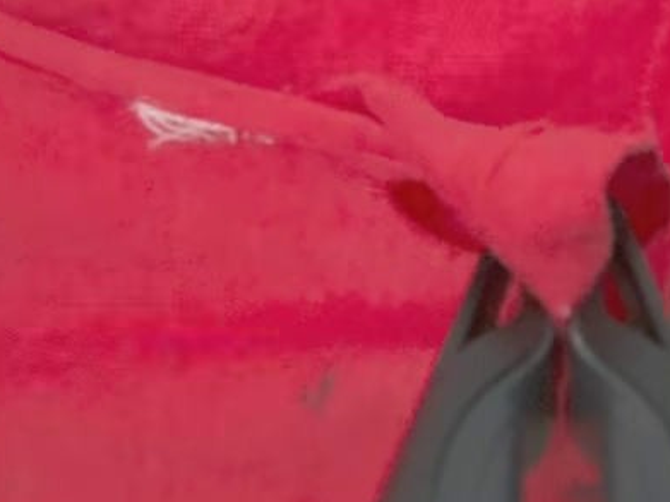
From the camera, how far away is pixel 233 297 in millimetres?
165

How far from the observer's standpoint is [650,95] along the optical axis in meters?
0.140

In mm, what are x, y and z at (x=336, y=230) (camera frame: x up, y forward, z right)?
(4, 159, 0)

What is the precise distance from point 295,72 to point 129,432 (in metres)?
0.073

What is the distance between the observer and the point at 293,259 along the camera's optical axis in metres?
0.161

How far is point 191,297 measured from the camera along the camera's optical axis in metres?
0.168

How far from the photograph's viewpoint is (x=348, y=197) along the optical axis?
0.525 feet

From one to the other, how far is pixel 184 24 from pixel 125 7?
1.4cm

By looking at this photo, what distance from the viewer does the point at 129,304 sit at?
172 millimetres

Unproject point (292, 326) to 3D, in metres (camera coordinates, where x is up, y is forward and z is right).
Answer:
(-0.013, 0.159, -0.007)

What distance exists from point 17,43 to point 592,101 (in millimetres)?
120

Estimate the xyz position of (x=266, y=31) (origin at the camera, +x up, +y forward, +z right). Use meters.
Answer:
(0.044, 0.172, -0.014)

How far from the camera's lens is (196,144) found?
0.174 metres

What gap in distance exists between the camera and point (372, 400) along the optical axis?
15.0cm

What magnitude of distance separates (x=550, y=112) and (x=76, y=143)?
3.77 inches

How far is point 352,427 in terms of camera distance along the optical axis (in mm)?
151
